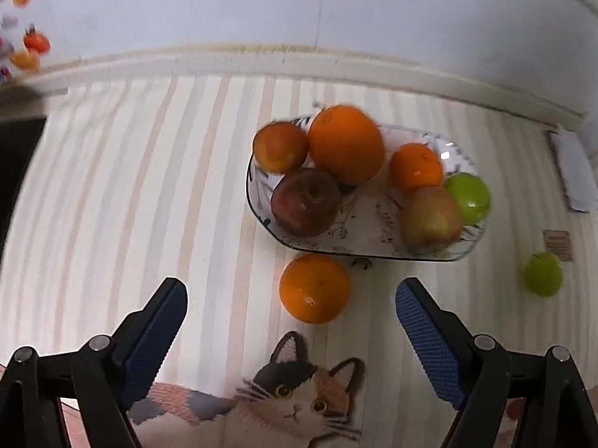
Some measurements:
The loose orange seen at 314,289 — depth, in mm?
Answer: Around 241mm.
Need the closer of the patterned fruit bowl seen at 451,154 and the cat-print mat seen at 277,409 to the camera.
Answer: That's the cat-print mat.
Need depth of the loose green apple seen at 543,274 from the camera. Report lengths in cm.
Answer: It's about 25.6cm away.
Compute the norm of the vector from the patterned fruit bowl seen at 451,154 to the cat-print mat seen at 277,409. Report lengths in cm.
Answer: Roughly 34.5cm.
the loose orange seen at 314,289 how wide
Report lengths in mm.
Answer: It's about 63mm across.
